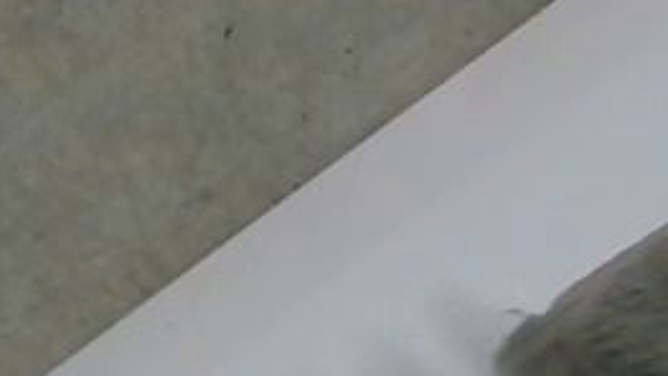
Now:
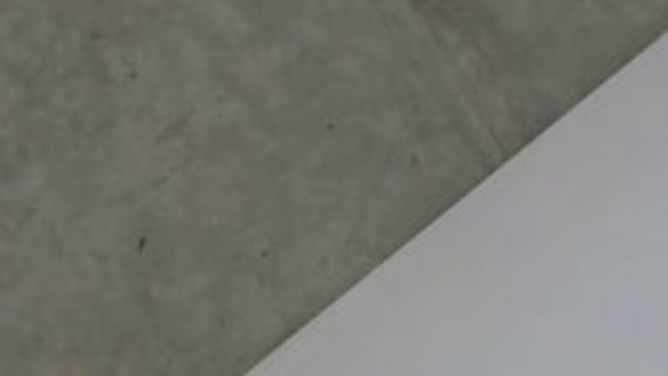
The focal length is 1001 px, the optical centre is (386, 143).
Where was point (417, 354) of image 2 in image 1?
[511, 131]
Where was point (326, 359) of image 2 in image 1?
[412, 147]
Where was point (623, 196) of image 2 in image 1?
out of view
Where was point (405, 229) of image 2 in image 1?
[489, 34]
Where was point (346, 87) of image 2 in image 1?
out of view
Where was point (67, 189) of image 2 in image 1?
out of view
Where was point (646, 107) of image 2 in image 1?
out of view
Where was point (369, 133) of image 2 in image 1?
out of view
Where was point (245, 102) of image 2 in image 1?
out of view
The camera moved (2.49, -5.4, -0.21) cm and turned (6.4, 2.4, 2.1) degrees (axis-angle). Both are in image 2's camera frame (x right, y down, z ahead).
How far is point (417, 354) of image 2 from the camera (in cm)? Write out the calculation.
In image 1: (511, 131)
Lens distortion: small
With the camera's turn undone = (511, 131) rotated by (-6.4, -2.4, -2.1) degrees = (471, 239)
Disparity in y = 239 − 354 = -115 px
Pixels from centre = 239 − 143 = 96 px
Depth = (focal length × move down − pixels from centre × move ahead) / disparity = (1001 × (-5.4) − 96 × (-0.21)) / (-115) = (-5405.4 − (-20.16)) / (-115) = -5385.24 / (-115) = 46.8 cm
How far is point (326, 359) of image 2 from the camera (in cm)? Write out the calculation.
In image 1: (412, 147)
Lens distortion: small
With the camera's turn undone = (412, 147) rotated by (-6.4, -2.4, -2.1) degrees = (372, 259)
Disparity in y = 259 − 359 = -100 px
Pixels from centre = 259 − 143 = 116 px
Depth = (focal length × move down − pixels from centre × move ahead) / disparity = (1001 × (-5.4) − 116 × (-0.21)) / (-100) = (-5405.4 − (-24.36)) / (-100) = -5381.04 / (-100) = 53.8 cm
